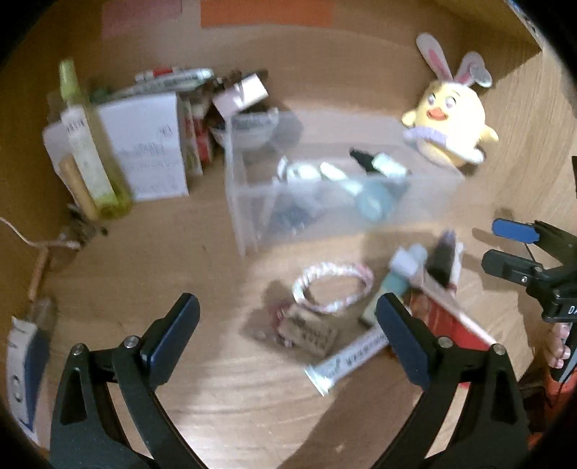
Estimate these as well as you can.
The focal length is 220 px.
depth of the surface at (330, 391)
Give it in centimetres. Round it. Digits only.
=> 13
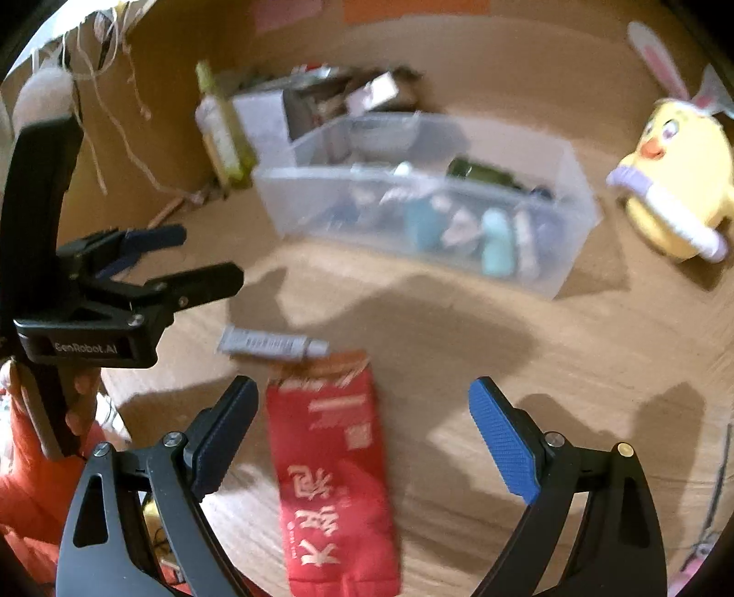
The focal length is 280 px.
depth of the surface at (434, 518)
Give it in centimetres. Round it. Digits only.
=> 10
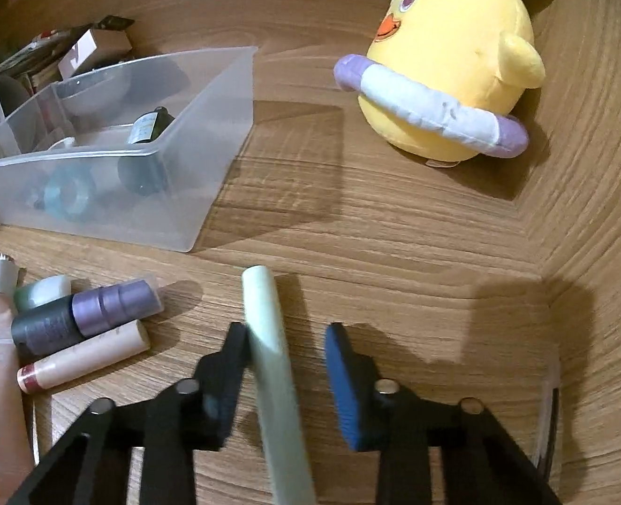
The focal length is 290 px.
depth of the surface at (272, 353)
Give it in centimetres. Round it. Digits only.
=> 11
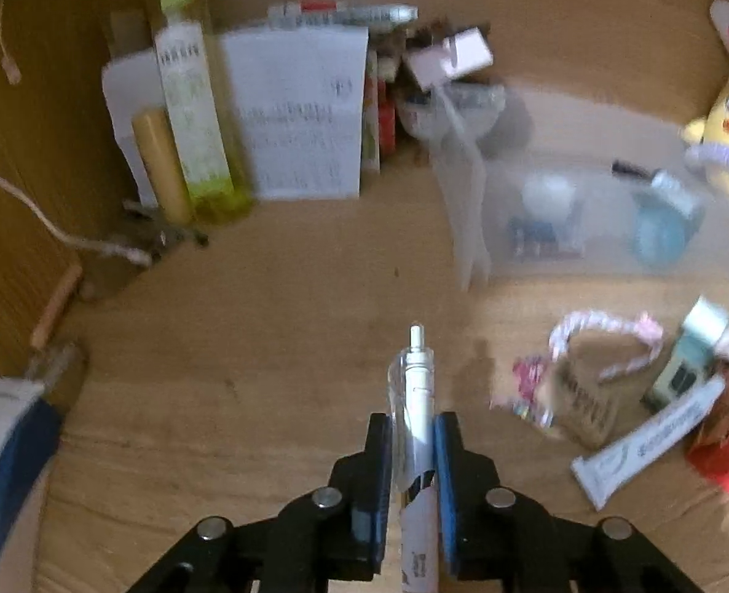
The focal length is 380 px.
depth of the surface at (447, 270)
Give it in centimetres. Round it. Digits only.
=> 22
